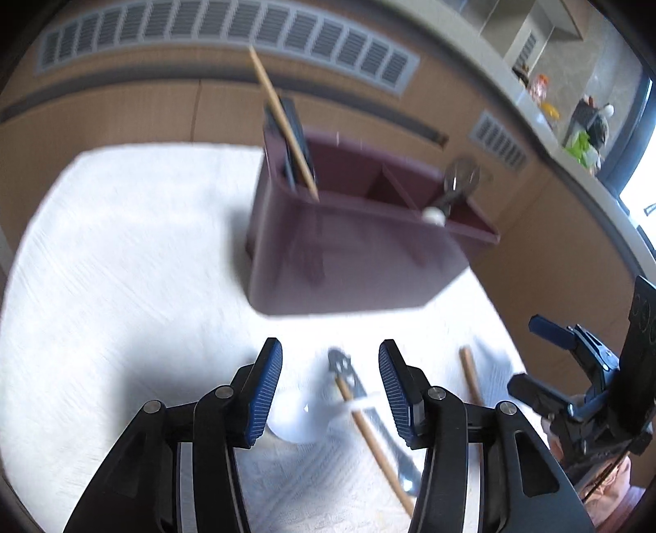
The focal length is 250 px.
Q: Does the gap between the lens and the point at (402,180) exceed 20 inches?
A: no
Q: Which of the point at (456,252) and the point at (446,365) is the camera farther from?
A: Farther: the point at (446,365)
Q: How far away from the viewer does the point at (138,154) sit?
A: The point at (138,154) sits about 8.9 inches away.
